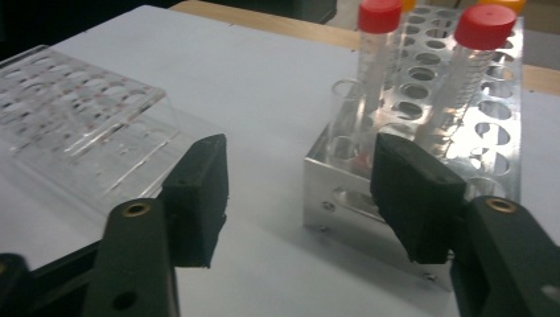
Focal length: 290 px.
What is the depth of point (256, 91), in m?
0.324
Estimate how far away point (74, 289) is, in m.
0.060
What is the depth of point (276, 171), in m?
0.244
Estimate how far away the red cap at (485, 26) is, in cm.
11.4
